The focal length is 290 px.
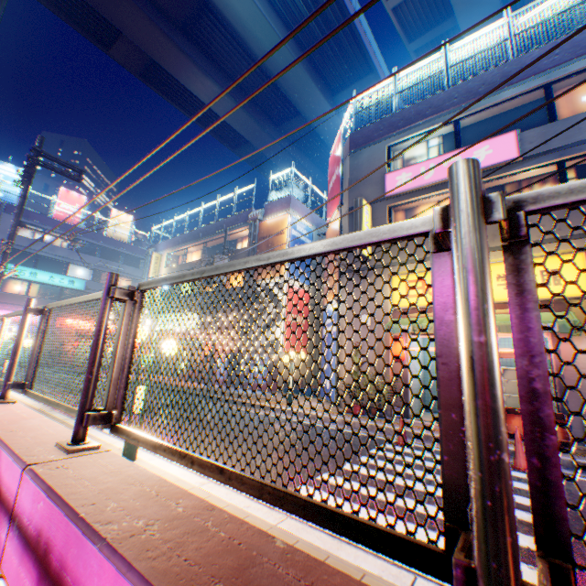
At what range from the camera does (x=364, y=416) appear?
33.9 ft

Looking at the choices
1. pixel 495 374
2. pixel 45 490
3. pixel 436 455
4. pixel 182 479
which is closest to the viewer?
pixel 495 374

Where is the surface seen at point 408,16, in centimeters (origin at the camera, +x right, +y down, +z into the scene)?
(780, -1859, 1973)

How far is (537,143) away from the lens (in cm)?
964

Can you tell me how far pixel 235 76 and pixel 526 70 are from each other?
23332 mm

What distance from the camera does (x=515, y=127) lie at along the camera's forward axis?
423 inches

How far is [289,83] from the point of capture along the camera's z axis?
24.4m

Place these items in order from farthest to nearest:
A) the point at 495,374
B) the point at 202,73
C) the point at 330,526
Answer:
the point at 202,73 > the point at 330,526 > the point at 495,374

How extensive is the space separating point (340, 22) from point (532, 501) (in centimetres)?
2920

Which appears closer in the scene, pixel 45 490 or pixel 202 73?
pixel 45 490

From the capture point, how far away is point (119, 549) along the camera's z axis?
1042 millimetres

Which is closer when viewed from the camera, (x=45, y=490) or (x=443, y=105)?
(x=45, y=490)

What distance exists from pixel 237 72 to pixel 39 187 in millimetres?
72795

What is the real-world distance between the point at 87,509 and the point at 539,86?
49.6 feet

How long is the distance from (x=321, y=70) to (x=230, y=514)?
30.8 meters

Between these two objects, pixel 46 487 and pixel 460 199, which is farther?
pixel 46 487

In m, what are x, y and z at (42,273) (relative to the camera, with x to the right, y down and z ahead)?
(-26.80, -2.11, 31.36)

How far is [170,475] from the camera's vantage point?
4242 mm

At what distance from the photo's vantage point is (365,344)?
11656 millimetres

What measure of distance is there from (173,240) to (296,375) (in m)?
18.6

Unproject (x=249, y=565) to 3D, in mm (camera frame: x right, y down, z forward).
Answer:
(-149, 932, 1002)

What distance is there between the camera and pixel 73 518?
4.09ft

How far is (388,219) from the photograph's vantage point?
40.6 feet
